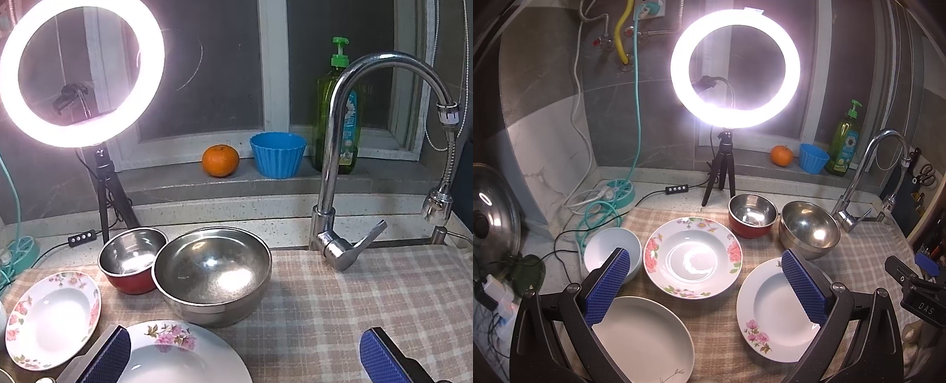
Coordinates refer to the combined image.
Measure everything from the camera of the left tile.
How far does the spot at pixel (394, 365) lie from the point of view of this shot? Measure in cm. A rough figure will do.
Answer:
Somewhere near 7 cm.
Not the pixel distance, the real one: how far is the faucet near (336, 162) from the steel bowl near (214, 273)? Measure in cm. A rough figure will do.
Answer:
Close to 22 cm.
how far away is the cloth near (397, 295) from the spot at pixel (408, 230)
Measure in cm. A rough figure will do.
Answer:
My estimate is 23 cm.
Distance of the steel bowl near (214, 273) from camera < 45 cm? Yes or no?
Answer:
Yes
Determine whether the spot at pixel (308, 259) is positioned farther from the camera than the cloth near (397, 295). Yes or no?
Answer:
Yes
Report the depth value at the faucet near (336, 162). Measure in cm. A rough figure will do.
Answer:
35 cm, roughly.
